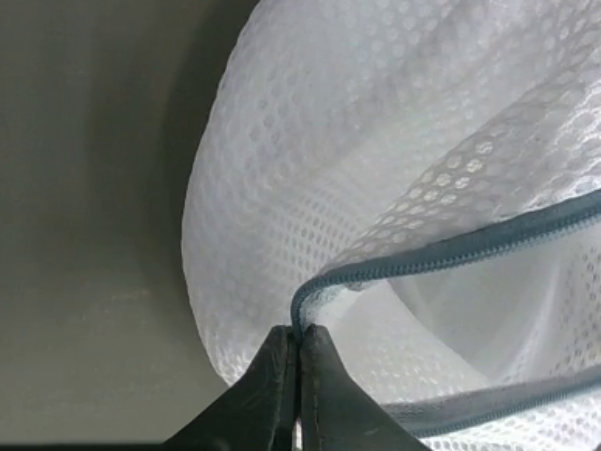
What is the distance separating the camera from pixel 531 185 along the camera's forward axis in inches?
4.61

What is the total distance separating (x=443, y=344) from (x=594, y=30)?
8.6cm

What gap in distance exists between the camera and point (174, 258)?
0.168 m

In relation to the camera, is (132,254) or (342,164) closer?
(342,164)

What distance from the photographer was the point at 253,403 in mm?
94

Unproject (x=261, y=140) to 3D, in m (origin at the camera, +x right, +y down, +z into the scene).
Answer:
(-0.009, -0.019, 0.139)

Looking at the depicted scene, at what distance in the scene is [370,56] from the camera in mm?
133

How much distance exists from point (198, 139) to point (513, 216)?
83 millimetres

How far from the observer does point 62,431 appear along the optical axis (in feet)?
0.542

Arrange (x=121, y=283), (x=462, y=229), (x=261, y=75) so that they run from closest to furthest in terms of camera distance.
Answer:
(x=462, y=229) → (x=261, y=75) → (x=121, y=283)

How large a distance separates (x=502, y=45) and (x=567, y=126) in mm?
23

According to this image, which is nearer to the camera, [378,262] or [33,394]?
[378,262]

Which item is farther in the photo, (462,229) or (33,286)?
(33,286)

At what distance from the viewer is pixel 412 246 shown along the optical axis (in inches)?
4.69

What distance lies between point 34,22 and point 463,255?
10.0 centimetres

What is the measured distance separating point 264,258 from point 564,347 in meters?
0.097

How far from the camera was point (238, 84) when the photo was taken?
5.65 inches

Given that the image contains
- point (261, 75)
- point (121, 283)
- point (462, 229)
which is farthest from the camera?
point (121, 283)

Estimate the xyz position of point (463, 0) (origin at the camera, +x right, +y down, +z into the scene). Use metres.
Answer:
(0.034, -0.046, 0.129)

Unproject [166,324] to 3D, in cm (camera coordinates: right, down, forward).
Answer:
(-3.9, 2.9, 17.3)

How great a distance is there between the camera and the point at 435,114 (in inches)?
5.05

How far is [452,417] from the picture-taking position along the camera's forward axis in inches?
6.22
